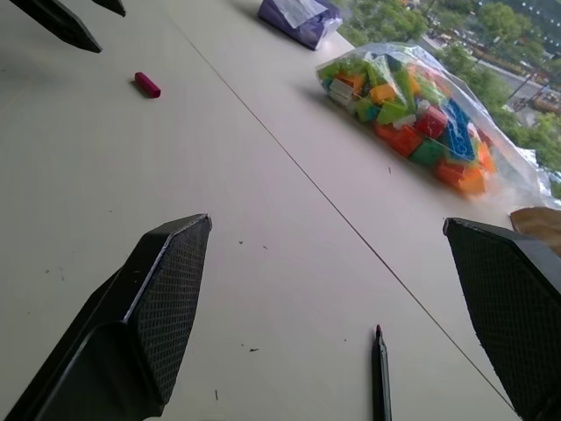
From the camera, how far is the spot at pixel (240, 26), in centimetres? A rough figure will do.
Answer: 52 centimetres
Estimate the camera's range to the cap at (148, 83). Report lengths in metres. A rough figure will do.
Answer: 0.32 metres
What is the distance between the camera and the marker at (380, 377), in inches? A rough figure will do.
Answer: 9 inches
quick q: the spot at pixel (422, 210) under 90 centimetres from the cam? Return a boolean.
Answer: True
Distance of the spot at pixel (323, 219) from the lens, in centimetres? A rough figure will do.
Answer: 31 centimetres
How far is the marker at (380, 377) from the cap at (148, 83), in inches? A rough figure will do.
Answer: 12 inches
